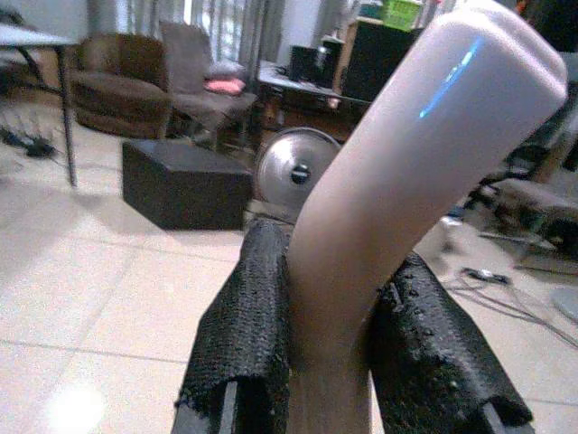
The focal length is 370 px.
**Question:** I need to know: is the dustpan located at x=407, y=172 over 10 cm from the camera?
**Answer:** no

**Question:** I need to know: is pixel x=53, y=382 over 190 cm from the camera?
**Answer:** no

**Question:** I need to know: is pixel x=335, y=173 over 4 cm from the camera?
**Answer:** yes

